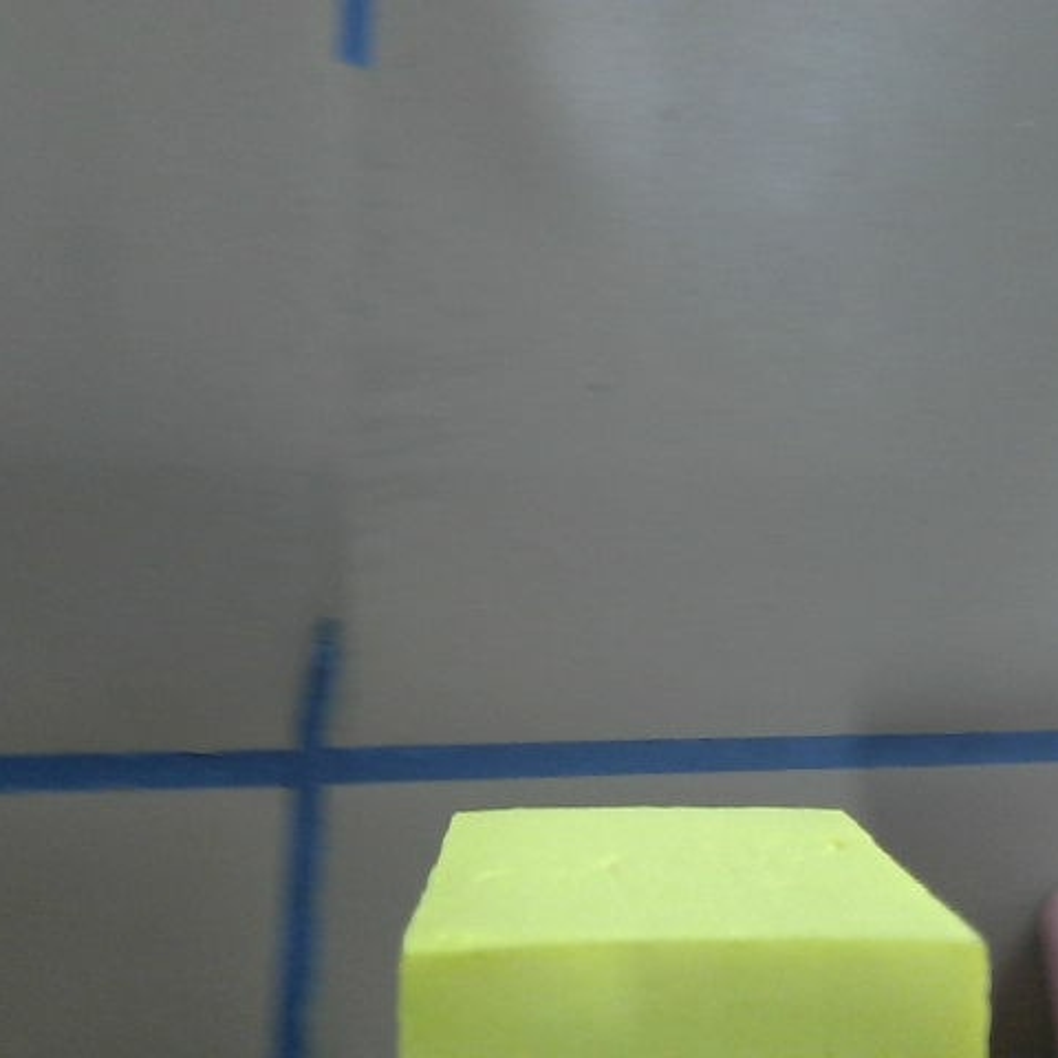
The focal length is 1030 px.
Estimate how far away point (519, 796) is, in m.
0.27
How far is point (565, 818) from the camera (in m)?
0.15
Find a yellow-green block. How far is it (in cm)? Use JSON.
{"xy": [576, 931], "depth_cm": 10.6}
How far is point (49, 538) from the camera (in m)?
0.26
